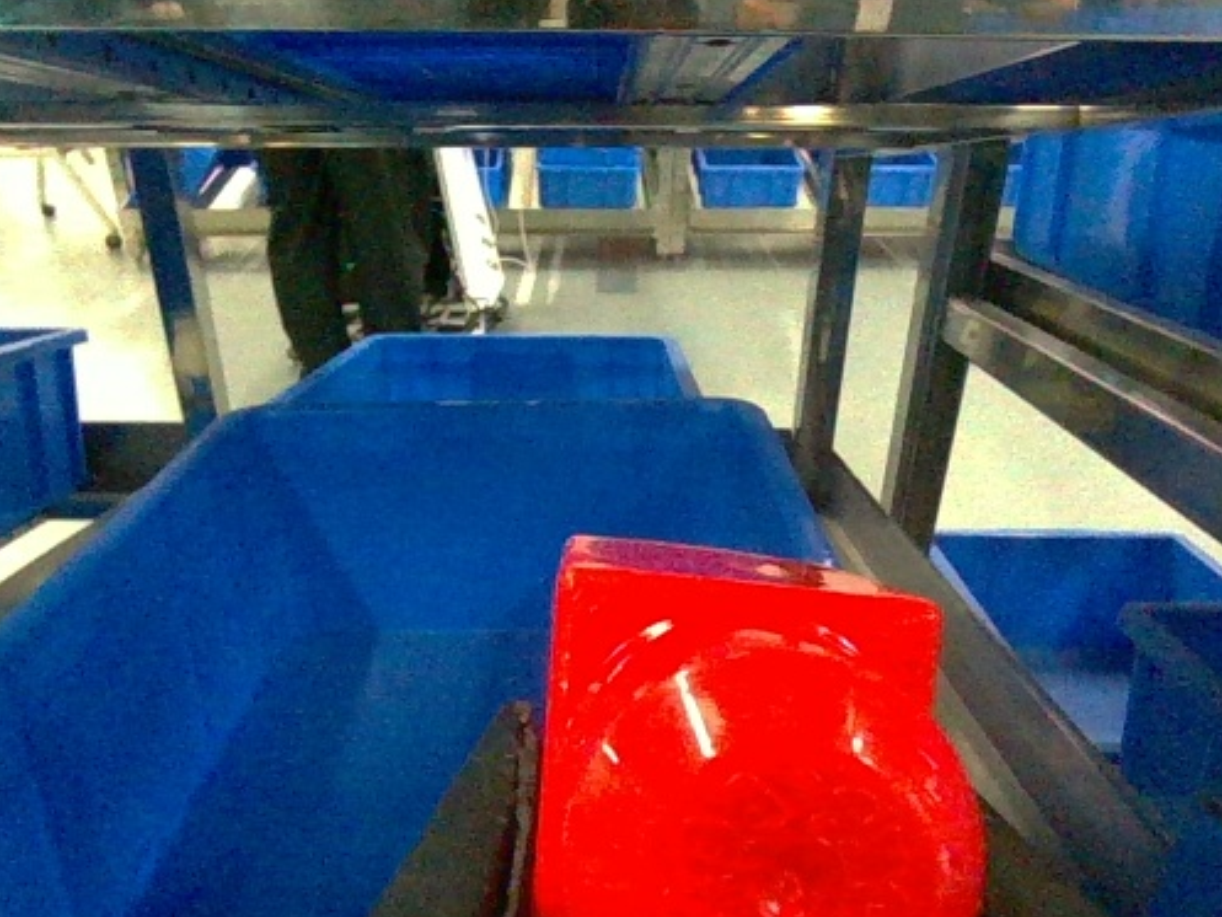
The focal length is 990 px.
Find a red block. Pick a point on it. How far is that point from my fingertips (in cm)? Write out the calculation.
Where the fingertips would meet: at (680, 708), depth ≈ 10.1 cm
Red block: at (738, 814), depth ≈ 6.3 cm
Forward = object depth - fingertip depth = 6.3 - 10.1 = -3.8 cm
Right of the fingertips ≈ 0.0 cm
Down from the fingertips ≈ -0.2 cm
Distance = √(forward² + right² + down²) = √((-3.8)² + 0.0² + (-0.2)²) = 3.8 cm
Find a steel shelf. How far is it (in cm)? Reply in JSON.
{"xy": [923, 340], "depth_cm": 100.7}
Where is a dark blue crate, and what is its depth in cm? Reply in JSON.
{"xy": [286, 657], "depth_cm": 64.0}
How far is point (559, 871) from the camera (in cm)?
7.0
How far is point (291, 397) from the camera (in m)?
0.82
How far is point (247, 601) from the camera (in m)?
0.59
